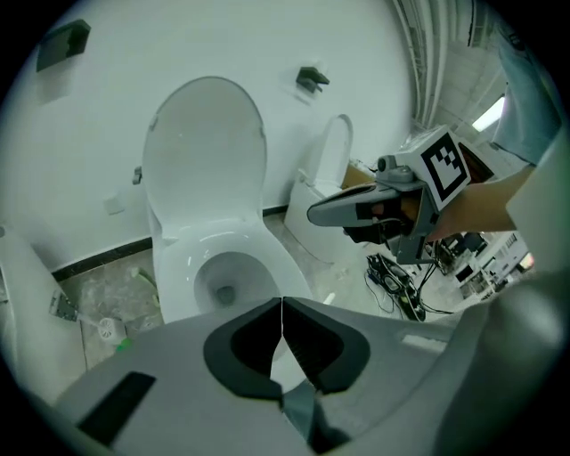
point (x=239, y=272) camera range	0.466m
line length point (x=342, y=159) to point (x=166, y=259)	1.234m
larger camera distance the seat at (x=207, y=147) or point (x=220, y=298)	Point (x=220, y=298)
